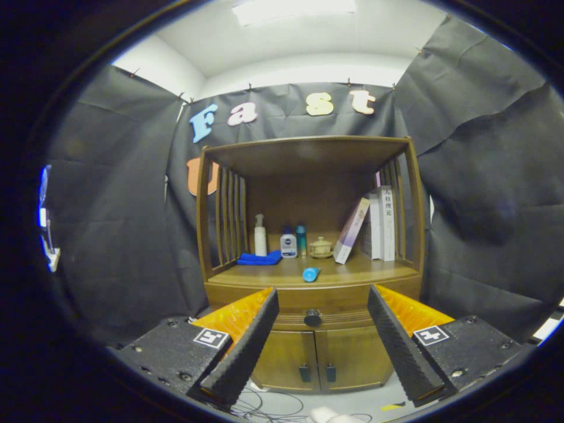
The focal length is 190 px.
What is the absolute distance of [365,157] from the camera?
1.690 ft

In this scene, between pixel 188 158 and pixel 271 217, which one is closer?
pixel 271 217

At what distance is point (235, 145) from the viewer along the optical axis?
0.448 m

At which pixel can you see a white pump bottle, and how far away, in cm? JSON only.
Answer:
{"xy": [259, 235], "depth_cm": 72.2}

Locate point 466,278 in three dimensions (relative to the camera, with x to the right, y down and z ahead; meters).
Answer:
(0.825, 0.366, 0.492)

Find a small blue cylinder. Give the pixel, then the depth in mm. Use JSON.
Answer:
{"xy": [311, 274], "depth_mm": 407}

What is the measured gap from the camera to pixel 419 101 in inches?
30.76

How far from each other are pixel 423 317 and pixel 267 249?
715 mm

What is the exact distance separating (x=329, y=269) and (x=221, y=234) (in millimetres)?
339

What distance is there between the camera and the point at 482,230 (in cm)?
44.5

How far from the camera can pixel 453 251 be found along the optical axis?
0.631 metres

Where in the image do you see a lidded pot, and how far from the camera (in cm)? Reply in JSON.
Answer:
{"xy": [320, 247], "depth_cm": 65.0}

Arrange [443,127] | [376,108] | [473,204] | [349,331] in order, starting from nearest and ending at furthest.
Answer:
[349,331] → [473,204] → [443,127] → [376,108]

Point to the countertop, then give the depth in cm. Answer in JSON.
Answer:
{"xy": [353, 271], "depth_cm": 44.7}

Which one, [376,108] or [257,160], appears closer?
[257,160]

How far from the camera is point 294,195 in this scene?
755mm

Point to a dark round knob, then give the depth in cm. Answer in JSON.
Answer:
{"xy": [312, 318], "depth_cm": 33.7}

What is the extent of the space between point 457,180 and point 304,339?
97.8 centimetres

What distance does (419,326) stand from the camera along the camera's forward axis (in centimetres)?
6.0

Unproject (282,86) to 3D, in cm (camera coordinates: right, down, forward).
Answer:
(-7.9, -126.3, 131.2)

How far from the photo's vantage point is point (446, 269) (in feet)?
2.163

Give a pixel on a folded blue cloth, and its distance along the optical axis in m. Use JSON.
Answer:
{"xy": [259, 260], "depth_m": 0.617}

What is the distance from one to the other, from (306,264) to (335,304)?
22.6 centimetres
